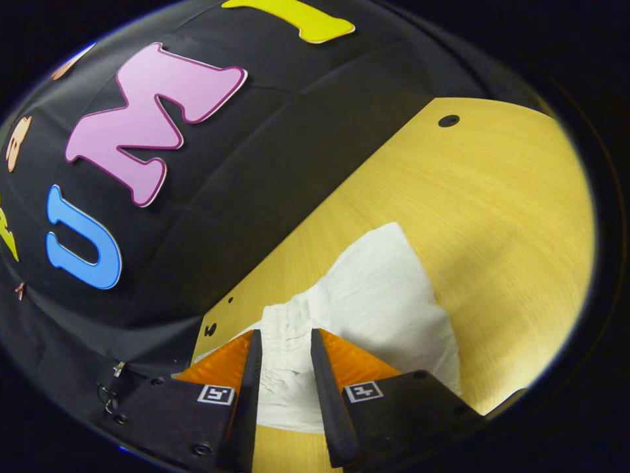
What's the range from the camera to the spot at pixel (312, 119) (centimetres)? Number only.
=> 35.1
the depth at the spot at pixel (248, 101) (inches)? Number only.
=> 11.3
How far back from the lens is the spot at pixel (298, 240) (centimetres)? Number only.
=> 45.2
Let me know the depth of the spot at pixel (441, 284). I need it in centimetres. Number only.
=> 17.7
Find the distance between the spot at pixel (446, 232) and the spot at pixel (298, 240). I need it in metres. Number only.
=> 0.310
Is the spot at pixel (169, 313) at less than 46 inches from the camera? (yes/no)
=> Yes.
